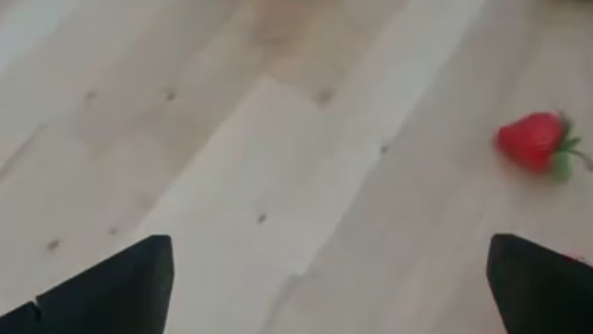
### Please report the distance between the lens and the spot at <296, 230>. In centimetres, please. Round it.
29 centimetres

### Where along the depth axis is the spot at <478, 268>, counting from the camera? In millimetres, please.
284 millimetres

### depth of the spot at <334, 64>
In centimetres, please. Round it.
34 centimetres

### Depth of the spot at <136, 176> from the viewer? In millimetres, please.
303 millimetres

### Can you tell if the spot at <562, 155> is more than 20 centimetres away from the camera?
yep

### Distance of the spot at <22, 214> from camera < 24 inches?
yep

